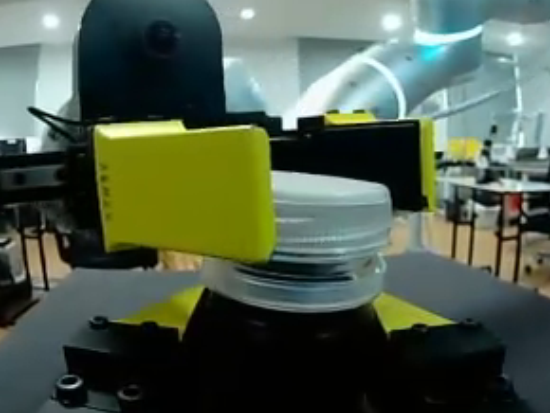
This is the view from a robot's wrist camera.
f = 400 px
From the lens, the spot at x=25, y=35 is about 11 ft away.
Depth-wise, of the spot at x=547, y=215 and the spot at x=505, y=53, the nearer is the spot at x=547, y=215.
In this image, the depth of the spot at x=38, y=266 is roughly 9 ft.
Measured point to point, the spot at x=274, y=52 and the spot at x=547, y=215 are 10 ft apart.
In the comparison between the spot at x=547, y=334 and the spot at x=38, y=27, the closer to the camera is the spot at x=547, y=334.
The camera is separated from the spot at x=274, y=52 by 13 ft.
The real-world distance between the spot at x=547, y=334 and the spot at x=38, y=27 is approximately 14 ft.
